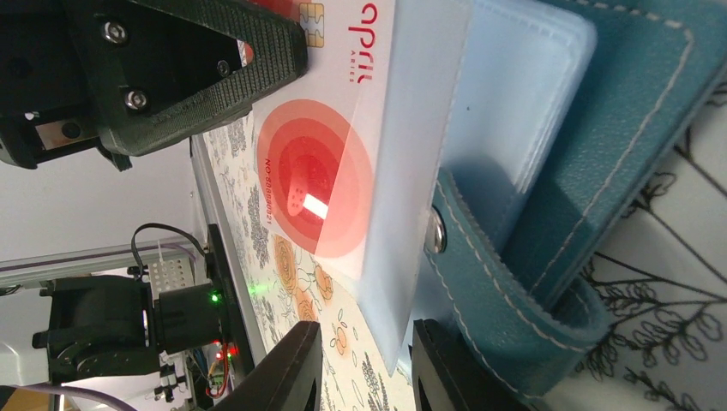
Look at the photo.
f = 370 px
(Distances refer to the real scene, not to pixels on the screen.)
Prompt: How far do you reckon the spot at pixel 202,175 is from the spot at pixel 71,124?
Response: Approximately 39.5 centimetres.

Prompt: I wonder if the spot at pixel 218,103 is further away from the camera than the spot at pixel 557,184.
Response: Yes.

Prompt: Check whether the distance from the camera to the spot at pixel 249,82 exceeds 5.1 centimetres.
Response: Yes.

